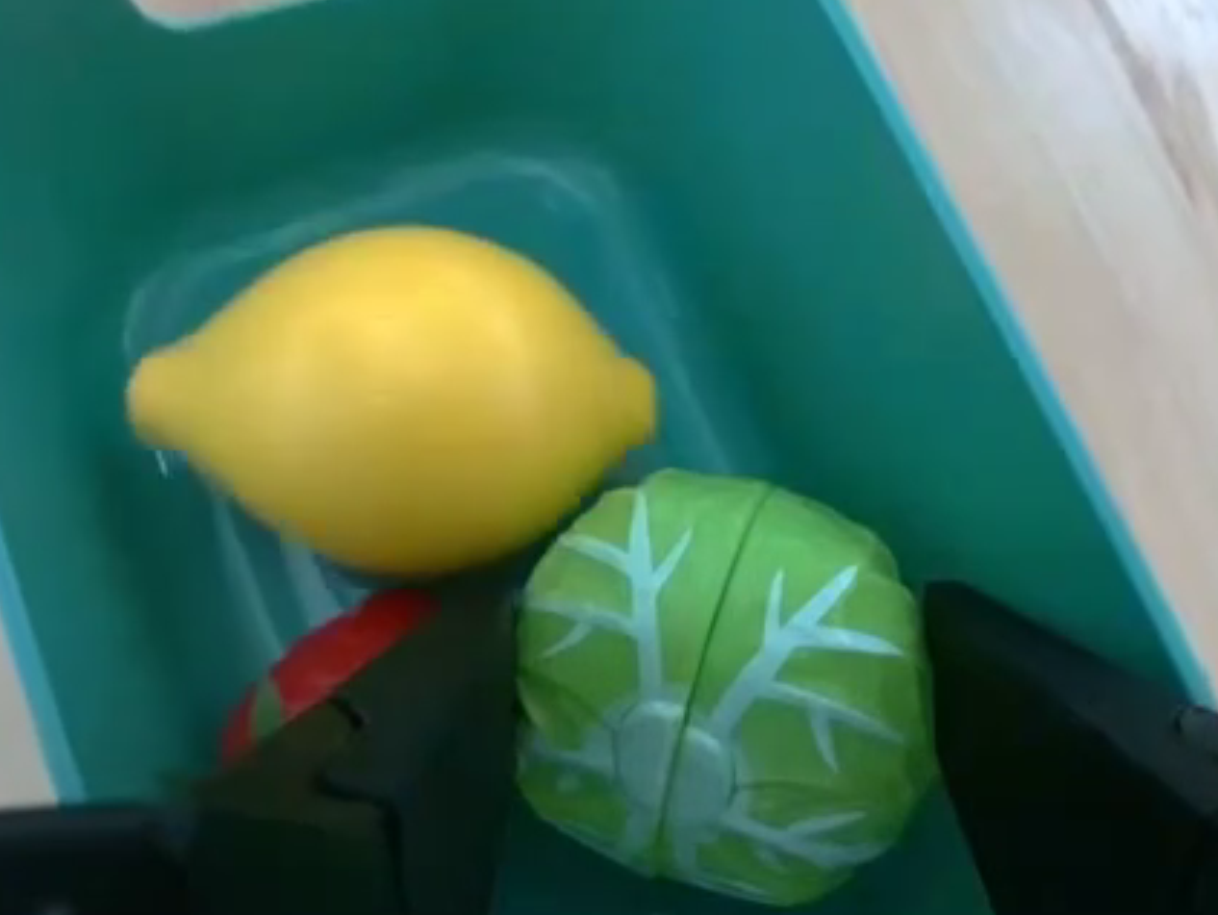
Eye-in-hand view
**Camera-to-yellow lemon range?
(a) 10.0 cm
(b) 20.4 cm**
a

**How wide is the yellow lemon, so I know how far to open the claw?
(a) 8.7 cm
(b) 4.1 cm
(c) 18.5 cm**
b

